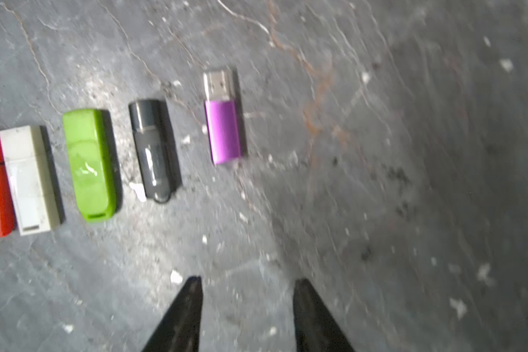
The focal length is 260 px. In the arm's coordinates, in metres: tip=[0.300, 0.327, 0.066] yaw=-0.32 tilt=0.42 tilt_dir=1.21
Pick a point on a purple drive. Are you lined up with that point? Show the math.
Purple drive: pixel (222, 130)
Going straight down, the gripper lands at: (250, 225)
Error right in the picture: about -0.016 m
Error up in the picture: about 0.054 m
Picture right, in the arm's axes = (cos(yaw), sin(yaw)) = (cos(-0.32), sin(-0.32)) = (0.949, -0.315)
Picture up, in the arm's axes = (-sin(yaw), cos(yaw)) = (0.315, 0.949)
Move = error right * picture right + error up * picture up = -0.016 * (0.949, -0.315) + 0.054 * (0.315, 0.949) = (0.002, 0.056) m
Target = tip + move = (0.300, 0.327) + (0.002, 0.056) = (0.302, 0.383) m
Distance to move = sqrt(0.002^2 + 0.056^2) = 0.056 m
Lined up (within 0.02 m)? 0.056 >= 0.02, so no
